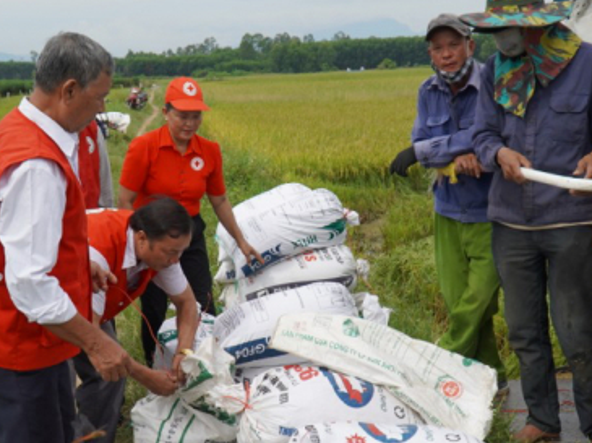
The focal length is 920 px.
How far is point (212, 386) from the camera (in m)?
3.268
